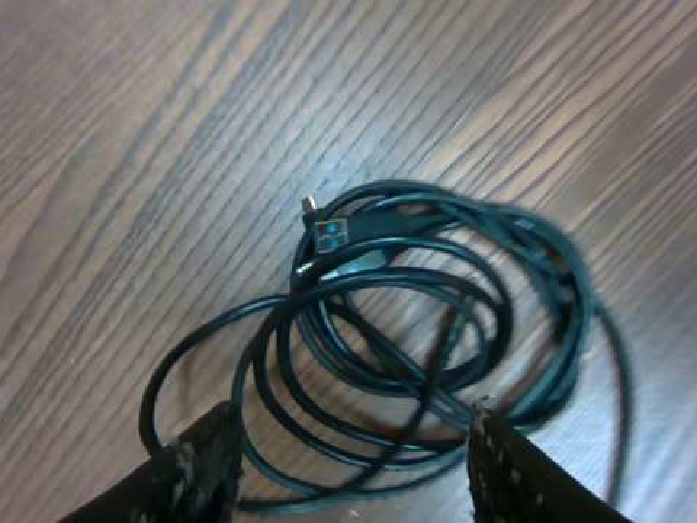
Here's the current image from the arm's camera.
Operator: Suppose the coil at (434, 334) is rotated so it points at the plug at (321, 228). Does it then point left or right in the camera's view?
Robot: left
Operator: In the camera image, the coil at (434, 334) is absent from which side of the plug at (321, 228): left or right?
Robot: left
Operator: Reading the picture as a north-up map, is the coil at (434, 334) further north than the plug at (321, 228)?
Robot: no
